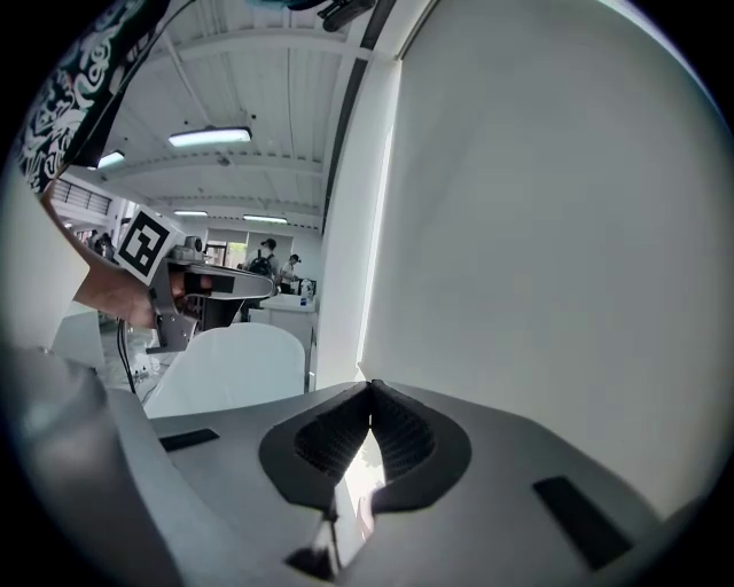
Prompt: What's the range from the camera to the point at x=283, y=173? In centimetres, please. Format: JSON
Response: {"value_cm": 326.4}

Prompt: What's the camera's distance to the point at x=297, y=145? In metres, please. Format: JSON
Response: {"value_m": 2.427}

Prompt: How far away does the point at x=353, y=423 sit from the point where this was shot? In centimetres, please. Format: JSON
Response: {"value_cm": 8.7}

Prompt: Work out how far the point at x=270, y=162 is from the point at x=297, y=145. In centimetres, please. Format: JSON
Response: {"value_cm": 87.9}

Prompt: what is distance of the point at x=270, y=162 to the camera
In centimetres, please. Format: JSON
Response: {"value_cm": 282.4}

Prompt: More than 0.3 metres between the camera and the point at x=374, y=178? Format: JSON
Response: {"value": true}

